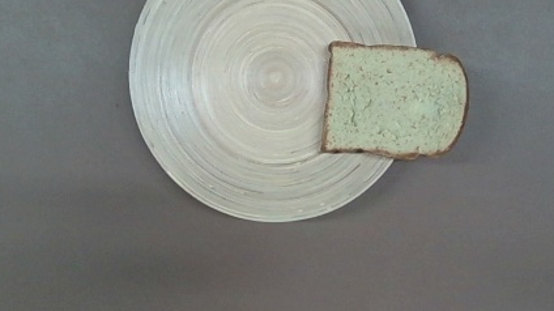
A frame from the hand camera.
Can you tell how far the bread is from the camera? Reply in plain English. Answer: About 50.5 cm.
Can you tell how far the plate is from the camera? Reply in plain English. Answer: About 55.0 cm.
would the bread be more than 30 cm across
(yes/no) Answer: no
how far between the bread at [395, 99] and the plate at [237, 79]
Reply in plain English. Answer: I get 17.2 cm.
